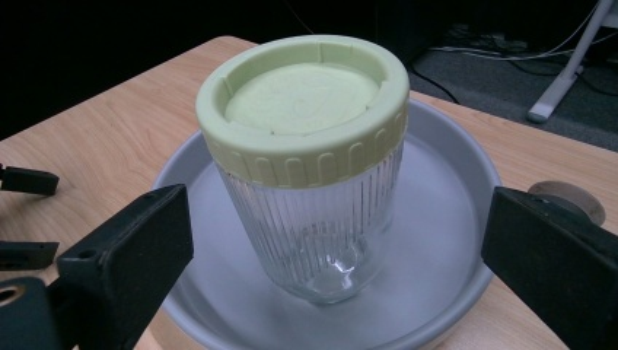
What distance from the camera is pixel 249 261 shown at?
227mm

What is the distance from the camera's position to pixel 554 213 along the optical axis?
7.3cm

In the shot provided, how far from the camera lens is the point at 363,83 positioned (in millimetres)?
126

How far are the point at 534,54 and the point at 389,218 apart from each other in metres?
1.792

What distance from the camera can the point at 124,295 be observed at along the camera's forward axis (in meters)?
0.062

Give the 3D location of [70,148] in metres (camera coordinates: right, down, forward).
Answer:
(-0.286, -0.032, 0.378)

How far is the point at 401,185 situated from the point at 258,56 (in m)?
0.165

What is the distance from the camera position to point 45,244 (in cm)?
24.7

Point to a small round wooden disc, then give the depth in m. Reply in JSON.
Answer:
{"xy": [580, 196], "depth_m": 0.250}

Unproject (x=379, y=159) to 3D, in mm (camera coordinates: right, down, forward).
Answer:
(24, -5, 105)

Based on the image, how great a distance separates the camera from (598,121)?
1.159m

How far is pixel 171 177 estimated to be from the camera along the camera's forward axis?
0.256m

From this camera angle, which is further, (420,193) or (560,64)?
(560,64)

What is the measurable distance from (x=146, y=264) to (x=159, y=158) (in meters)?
0.302

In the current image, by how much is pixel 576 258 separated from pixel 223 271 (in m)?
0.202

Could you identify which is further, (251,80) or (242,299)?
(242,299)

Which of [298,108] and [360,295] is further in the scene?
[360,295]

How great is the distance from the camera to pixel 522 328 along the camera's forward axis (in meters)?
0.187
